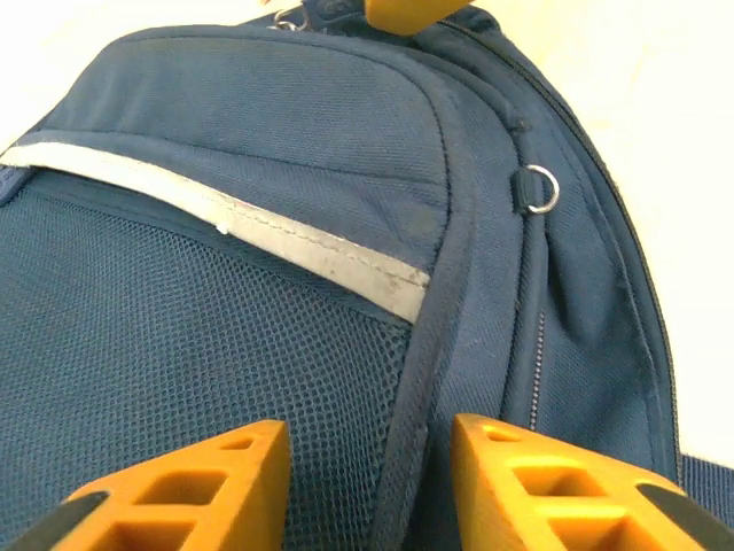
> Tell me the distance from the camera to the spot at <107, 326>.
Roughly 12.7 centimeters.
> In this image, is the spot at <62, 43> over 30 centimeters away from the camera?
Yes
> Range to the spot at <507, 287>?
Looks like 11.6 centimeters.
